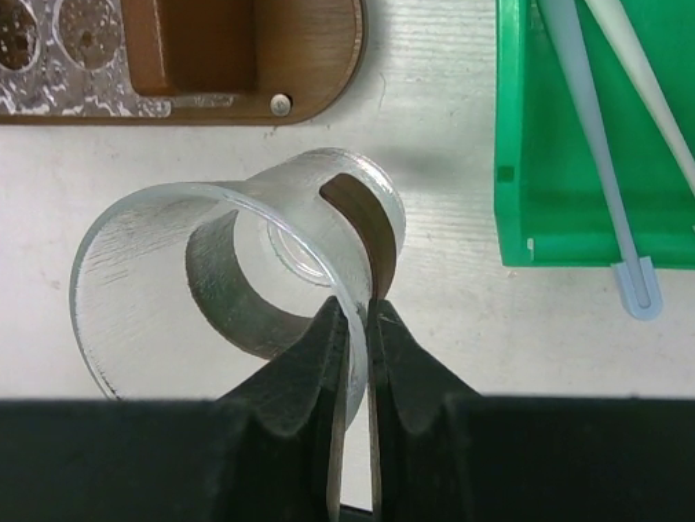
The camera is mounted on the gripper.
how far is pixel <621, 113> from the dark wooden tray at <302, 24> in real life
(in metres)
0.166

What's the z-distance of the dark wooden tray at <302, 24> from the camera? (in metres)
0.272

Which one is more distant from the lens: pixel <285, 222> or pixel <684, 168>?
pixel <684, 168>

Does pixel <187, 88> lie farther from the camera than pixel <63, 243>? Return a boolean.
False

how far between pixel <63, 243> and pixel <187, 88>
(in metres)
0.231

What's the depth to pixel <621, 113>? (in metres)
0.260

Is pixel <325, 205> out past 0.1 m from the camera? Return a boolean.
True

